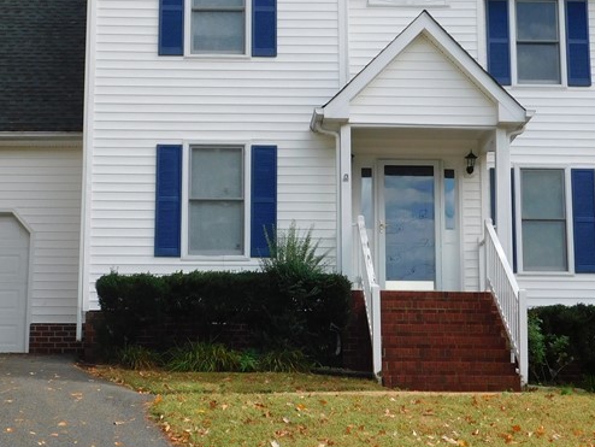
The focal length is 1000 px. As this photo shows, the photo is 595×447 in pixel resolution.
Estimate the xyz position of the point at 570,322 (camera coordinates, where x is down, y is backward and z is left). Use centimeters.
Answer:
(134, -1382, -370)

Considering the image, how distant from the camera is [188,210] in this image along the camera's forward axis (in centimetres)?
1445

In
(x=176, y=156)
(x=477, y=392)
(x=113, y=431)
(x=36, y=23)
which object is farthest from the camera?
(x=36, y=23)

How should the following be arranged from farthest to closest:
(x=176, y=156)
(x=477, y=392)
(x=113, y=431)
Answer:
1. (x=176, y=156)
2. (x=477, y=392)
3. (x=113, y=431)

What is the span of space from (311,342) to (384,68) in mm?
3958

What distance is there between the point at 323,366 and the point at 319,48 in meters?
4.78

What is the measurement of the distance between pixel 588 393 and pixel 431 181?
13.6 ft

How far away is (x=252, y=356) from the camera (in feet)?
43.2

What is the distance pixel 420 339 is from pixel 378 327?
2.18 feet

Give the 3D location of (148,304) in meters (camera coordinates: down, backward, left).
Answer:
(1.07, -13.18, 1.97)

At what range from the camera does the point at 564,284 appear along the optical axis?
1558 cm

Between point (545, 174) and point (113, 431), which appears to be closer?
point (113, 431)

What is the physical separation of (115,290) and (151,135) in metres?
2.55

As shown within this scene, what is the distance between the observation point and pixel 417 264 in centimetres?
1518

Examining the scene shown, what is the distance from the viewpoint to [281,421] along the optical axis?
31.1 ft

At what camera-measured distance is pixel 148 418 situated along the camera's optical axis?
31.8 ft

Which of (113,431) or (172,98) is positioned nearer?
(113,431)

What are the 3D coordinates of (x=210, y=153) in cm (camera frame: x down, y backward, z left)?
(-102, -1465, 128)

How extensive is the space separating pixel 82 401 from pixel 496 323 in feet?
19.0

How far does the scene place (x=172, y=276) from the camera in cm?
1328

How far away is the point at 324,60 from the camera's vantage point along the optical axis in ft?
48.7

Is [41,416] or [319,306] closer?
[41,416]

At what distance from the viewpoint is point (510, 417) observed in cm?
1023
